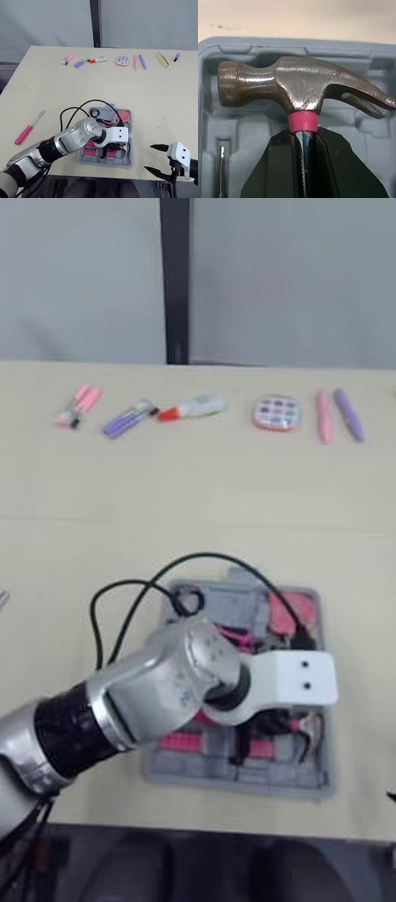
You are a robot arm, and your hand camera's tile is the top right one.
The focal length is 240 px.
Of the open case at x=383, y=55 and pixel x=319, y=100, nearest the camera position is pixel x=319, y=100.
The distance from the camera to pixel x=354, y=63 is 13.5 cm.
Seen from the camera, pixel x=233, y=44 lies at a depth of 12.2 cm.
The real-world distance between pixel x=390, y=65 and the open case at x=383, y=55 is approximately 0.8 cm.
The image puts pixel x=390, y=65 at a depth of 13.8 cm.
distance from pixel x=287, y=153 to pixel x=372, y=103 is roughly 5.0 cm
